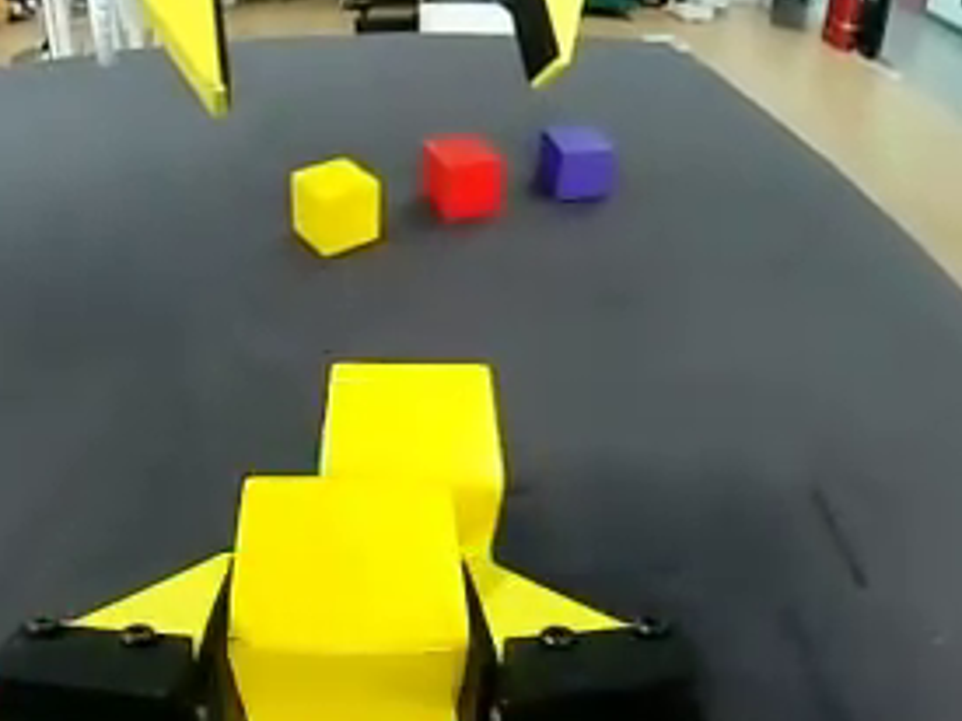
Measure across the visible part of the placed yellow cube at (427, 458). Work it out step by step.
Actual span ≈ 3.1 cm
Opposite edges: (320, 458), (501, 458)
Apparent span = 501 - 320 = 181 px
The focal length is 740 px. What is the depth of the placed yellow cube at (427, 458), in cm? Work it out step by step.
Distance from the camera = focal length * actual span / apparent span = 740 * 3.1 / 181 = 12.7 cm
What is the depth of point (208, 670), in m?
0.076
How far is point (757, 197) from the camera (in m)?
0.391
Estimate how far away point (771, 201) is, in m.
0.388
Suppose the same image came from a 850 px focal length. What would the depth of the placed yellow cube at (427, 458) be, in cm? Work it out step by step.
Distance from the camera = focal length * actual span / apparent span = 850 * 3.1 / 181 = 14.6 cm
